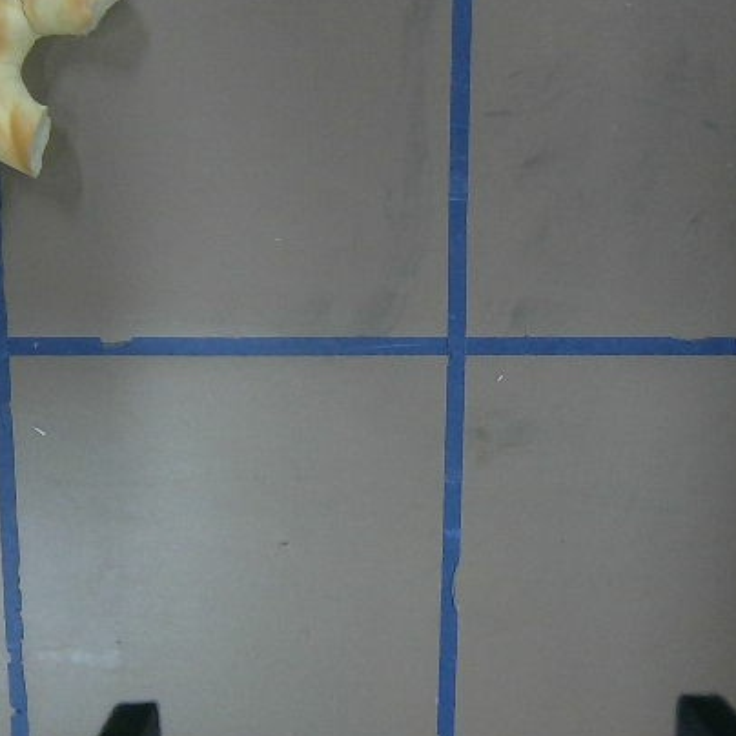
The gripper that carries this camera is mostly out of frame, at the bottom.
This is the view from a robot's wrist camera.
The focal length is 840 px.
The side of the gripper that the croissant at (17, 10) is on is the left.
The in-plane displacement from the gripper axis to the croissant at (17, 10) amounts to 17.2 centimeters to the left and 22.7 centimeters up.
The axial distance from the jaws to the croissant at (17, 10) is 26.2 centimeters.
